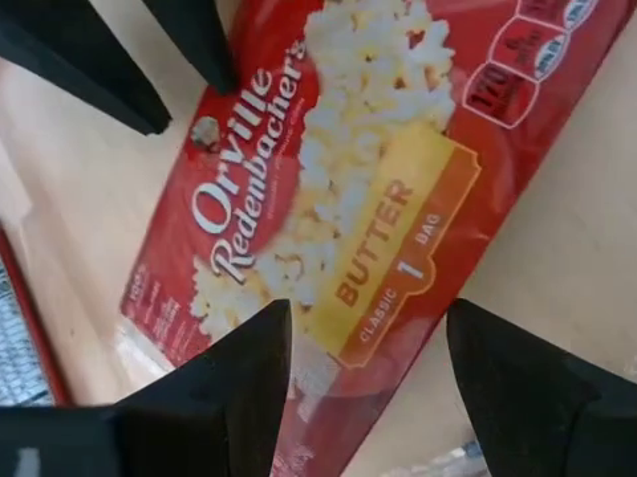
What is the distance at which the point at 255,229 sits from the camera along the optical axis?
13.8 cm

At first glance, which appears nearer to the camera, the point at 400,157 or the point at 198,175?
the point at 400,157

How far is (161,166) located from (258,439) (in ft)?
0.392

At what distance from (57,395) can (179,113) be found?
14.4cm

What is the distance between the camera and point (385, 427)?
132 mm

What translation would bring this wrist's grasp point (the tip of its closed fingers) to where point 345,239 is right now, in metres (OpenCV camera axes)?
(-0.007, -0.019, 0.012)

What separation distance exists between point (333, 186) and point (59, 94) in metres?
0.141

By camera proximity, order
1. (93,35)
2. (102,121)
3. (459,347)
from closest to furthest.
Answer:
(459,347), (93,35), (102,121)

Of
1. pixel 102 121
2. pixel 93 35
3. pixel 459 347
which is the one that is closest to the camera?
pixel 459 347

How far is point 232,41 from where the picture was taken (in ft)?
0.453

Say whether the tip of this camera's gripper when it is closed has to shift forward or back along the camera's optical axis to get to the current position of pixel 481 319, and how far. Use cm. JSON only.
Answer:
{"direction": "back", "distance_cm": 1.9}

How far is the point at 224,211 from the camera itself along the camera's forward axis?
14.3cm

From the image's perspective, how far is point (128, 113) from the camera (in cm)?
14.8

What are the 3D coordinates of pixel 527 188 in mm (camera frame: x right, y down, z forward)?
(53, -13, 107)

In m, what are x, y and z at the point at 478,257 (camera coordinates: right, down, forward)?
(0.039, 0.005, 0.104)

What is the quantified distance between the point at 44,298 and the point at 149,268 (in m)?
0.081

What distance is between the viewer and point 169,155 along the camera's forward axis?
16.2cm

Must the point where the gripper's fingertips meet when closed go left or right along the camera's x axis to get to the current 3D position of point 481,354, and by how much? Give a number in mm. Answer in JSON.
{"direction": "right", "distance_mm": 18}

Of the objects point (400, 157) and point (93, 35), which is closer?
point (400, 157)

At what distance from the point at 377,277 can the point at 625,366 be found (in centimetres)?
6.4

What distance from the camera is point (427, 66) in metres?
0.104

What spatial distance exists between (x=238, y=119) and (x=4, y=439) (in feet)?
0.378

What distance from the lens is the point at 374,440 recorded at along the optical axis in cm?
13.4

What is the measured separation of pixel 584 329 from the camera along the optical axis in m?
0.104

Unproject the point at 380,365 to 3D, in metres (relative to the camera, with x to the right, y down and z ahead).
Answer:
(0.017, 0.036, 0.120)

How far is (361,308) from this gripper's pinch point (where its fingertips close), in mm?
11

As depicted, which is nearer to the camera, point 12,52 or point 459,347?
point 459,347
